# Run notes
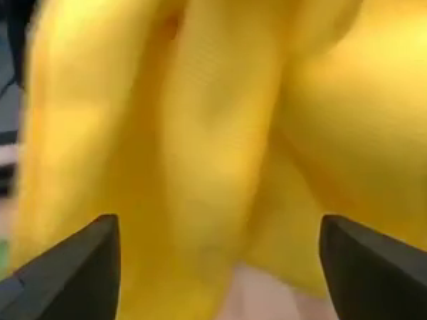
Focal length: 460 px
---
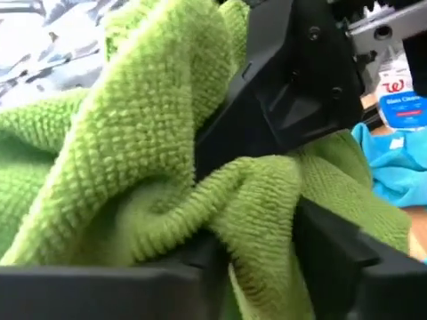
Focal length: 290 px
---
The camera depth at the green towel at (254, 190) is 8.0 centimeters.
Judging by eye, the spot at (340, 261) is 6.4 centimeters from the camera.
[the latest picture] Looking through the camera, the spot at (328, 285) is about 7.1 centimeters away.
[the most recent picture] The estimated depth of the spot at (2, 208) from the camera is 8.5 centimeters.
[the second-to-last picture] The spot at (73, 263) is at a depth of 7.6 centimeters.
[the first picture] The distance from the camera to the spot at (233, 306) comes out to 44.8 centimeters.
